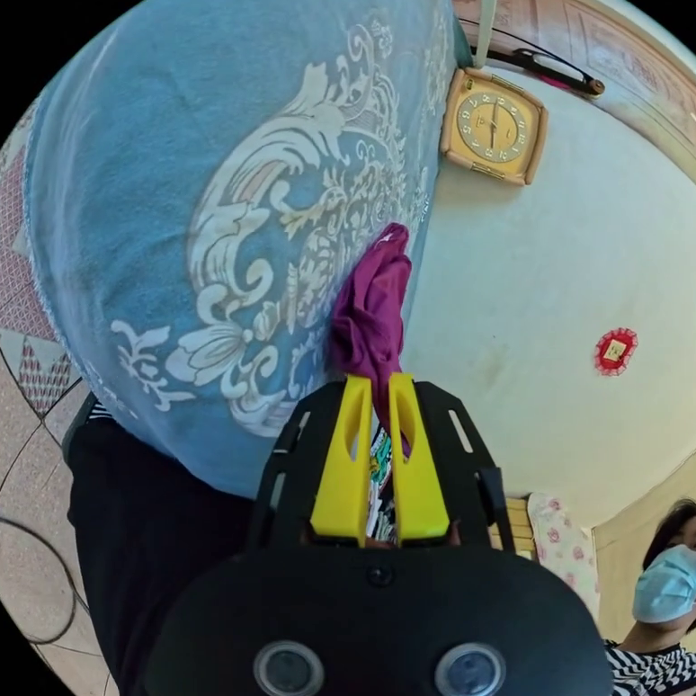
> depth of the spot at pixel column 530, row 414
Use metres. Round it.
The distance between the lens and the spot at pixel column 530, row 414 is 1.29 metres.
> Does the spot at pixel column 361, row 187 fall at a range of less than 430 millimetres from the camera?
yes
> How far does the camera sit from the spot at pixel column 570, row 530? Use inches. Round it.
The z-distance from the camera to the spot at pixel column 570, row 530 is 50 inches.
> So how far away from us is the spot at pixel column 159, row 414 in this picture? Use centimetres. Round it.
The spot at pixel column 159, row 414 lies at roughly 14 centimetres from the camera.
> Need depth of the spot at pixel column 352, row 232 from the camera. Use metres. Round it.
The spot at pixel column 352, row 232 is at a depth of 0.26 metres.
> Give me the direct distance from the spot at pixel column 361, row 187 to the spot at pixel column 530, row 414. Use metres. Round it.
The segment joining the spot at pixel column 361, row 187 and the spot at pixel column 530, row 414 has a length of 1.66 metres.
